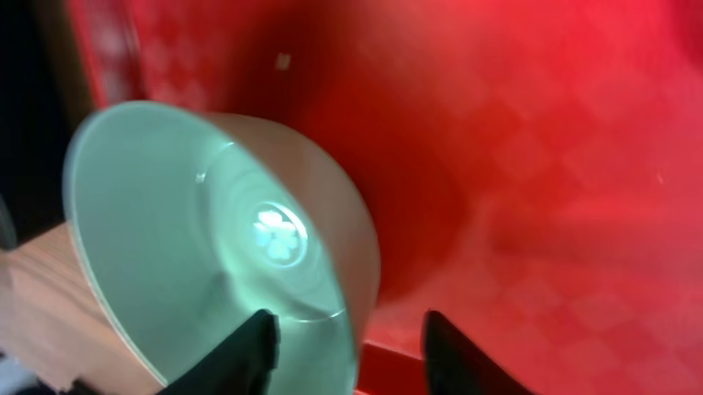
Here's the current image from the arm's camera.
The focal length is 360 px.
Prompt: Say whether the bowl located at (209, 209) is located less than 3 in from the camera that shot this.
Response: Nope

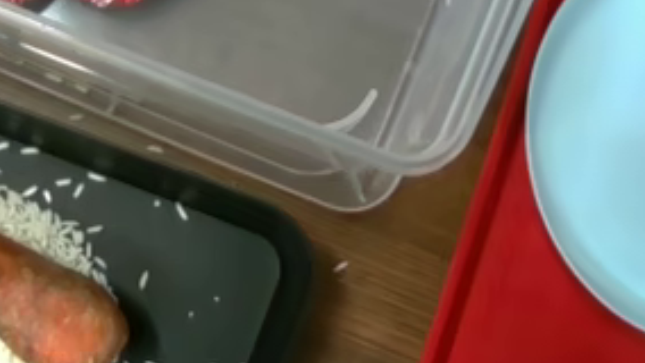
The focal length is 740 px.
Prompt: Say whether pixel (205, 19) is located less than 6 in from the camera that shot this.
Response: Nope

